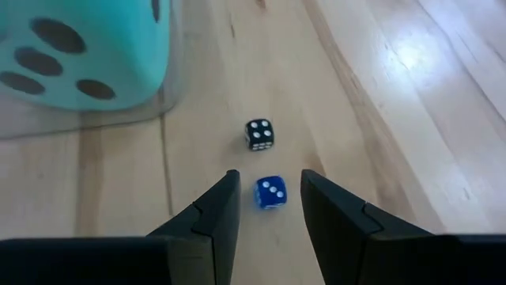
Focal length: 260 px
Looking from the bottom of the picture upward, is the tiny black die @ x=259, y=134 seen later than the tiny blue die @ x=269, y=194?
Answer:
Yes
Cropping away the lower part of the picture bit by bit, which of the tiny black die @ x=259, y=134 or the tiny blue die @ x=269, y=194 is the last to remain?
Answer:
The tiny black die
